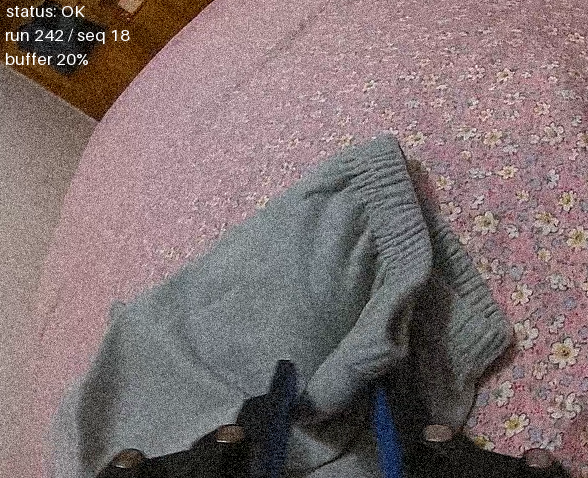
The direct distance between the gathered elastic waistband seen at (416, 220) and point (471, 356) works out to 0.057 m.
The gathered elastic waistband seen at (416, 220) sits 0.129 m from the camera.
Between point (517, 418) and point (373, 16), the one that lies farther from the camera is point (373, 16).
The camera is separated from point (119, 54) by 2.616 m.
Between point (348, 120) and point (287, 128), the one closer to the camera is point (348, 120).
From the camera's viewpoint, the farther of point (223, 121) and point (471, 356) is point (223, 121).
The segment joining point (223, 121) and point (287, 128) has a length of 0.119 m.
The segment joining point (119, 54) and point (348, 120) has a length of 3.450 m.
